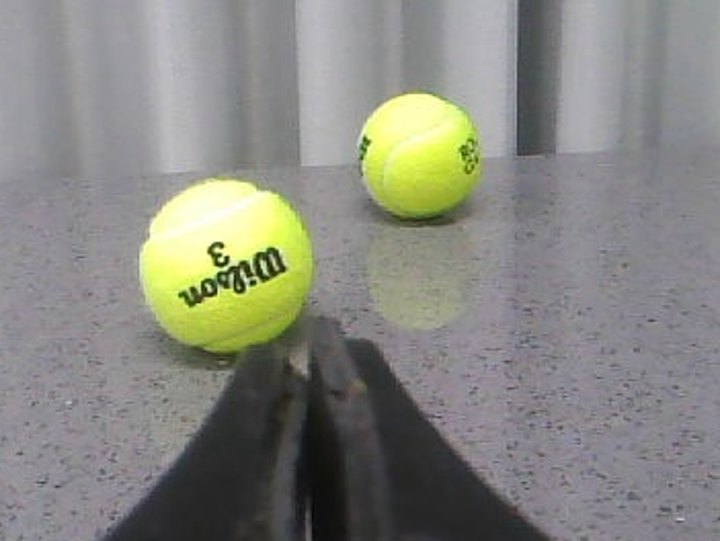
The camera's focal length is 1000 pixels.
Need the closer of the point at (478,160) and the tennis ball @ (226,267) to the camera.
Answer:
The tennis ball @ (226,267)
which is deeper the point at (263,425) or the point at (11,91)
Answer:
The point at (11,91)
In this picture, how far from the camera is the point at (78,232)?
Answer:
Approximately 55.7cm
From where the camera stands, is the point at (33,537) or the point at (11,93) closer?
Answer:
The point at (33,537)
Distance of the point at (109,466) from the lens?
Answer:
Approximately 32.9cm
